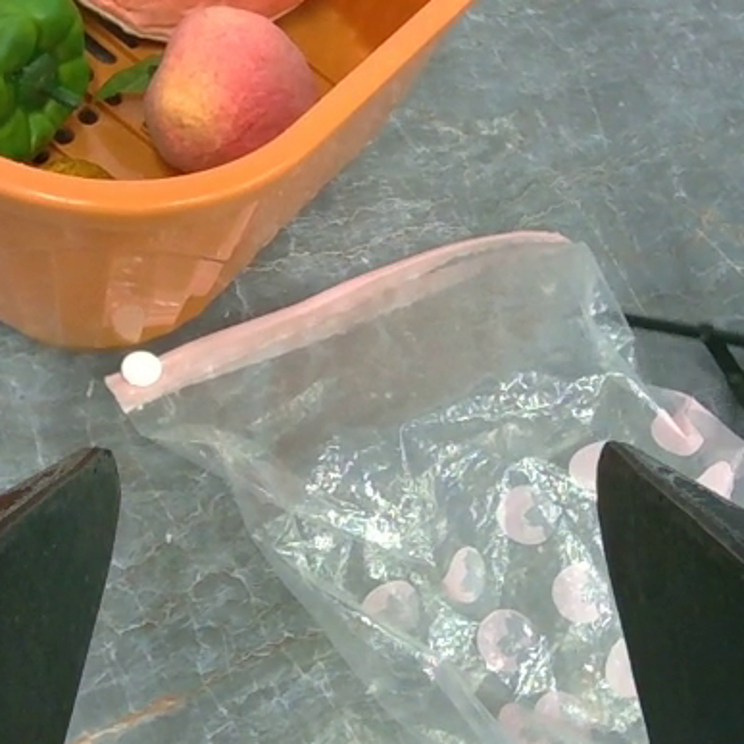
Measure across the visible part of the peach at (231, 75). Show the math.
Actual size ≈ 7.1 cm
Endpoints: (153, 142), (284, 31)
Apparent size = sqrt((284 - 153)^2 + (142 - 31)^2) = 172 px
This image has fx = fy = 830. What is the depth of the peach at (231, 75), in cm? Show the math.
Depth = focal length * actual size / apparent size = 830 * 7.1 / 172 = 34.3 cm
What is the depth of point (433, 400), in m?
0.404
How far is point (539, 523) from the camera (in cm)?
36.3
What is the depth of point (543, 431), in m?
0.386
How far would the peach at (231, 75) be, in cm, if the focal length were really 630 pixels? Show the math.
Depth = focal length * actual size / apparent size = 630 * 7.1 / 172 = 26.0 cm
